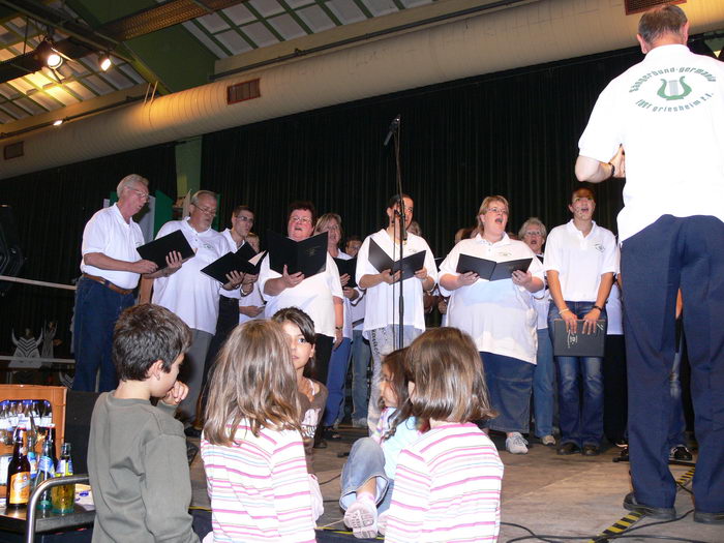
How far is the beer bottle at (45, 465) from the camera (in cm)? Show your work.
Edges: (51, 427), (41, 511)
Actual size across the view: about 26.3 cm
Size in pixels = sqrt((51 - 41)^2 + (511 - 427)^2) = 85 px
Focal length: about 720 px
Depth = focal length * actual size / size in pixels = 720 * 26.3 / 85 = 222.8 cm
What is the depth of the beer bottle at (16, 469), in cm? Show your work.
Edges: (19, 431), (17, 508)
Actual size across the view: about 23.1 cm
Size in pixels = sqrt((19 - 17)^2 + (508 - 431)^2) = 77 px
Depth = focal length * actual size / size in pixels = 720 * 23.1 / 77 = 216.0 cm
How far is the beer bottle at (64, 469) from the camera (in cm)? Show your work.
Edges: (64, 443), (63, 514)
Actual size across the view: about 20.7 cm
Size in pixels = sqrt((64 - 63)^2 + (514 - 443)^2) = 71 px
Depth = focal length * actual size / size in pixels = 720 * 20.7 / 71 = 209.9 cm
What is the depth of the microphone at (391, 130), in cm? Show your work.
Edges: (397, 115), (386, 146)
Actual size across the view: about 18.6 cm
Size in pixels = sqrt((397 - 386)^2 + (146 - 115)^2) = 33 px
Depth = focal length * actual size / size in pixels = 720 * 18.6 / 33 = 405.8 cm
